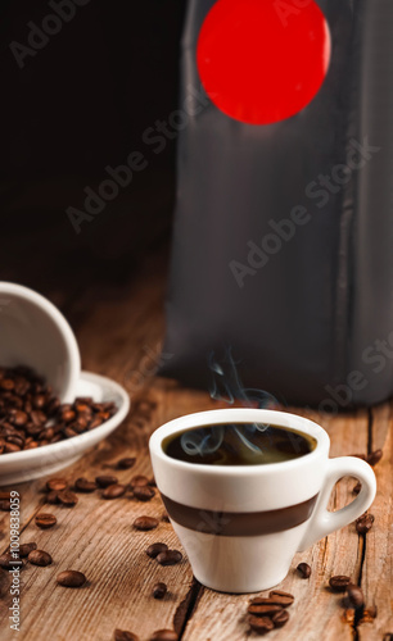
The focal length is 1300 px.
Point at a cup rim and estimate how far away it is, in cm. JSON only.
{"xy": [239, 418], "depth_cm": 52.2}
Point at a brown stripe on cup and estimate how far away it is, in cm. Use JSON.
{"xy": [239, 518], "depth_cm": 48.2}
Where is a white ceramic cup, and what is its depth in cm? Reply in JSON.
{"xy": [253, 503], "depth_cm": 48.0}
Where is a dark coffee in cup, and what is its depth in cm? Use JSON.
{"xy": [238, 444], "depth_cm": 50.7}
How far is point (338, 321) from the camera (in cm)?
68.0
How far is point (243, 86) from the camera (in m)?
0.67
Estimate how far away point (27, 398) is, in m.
0.65
